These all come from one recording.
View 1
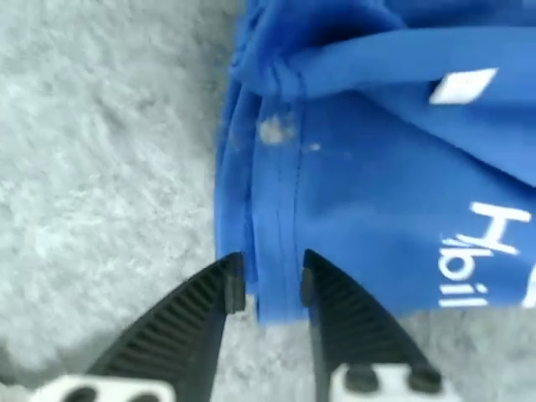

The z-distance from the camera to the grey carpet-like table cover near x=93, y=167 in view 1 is 14 cm.
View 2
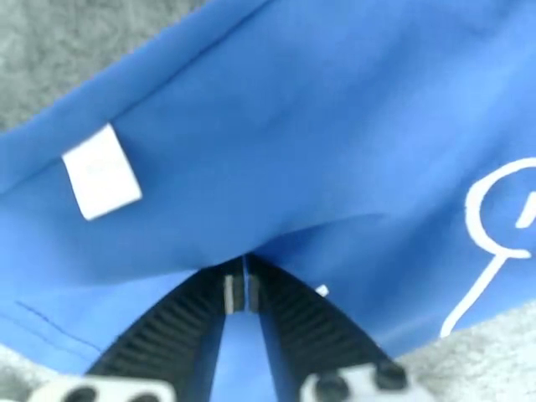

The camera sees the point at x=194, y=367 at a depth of 8 cm.
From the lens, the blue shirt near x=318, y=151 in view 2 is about 10 cm away.
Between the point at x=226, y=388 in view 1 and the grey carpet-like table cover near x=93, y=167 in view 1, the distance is 12 cm.
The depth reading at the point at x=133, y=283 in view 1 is 16 cm.
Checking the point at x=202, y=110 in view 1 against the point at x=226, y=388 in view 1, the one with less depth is the point at x=202, y=110 in view 1.
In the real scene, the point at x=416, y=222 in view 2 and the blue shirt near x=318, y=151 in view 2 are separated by 4 cm, point to point.
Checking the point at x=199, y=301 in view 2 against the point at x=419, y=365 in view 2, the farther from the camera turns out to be the point at x=419, y=365 in view 2.
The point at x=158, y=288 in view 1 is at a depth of 16 cm.
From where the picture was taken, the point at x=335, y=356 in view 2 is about 8 cm away.
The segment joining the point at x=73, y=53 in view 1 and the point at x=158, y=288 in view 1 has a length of 10 cm.
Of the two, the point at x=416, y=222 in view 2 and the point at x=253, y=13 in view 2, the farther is the point at x=416, y=222 in view 2.
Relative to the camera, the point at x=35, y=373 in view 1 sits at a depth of 18 cm.
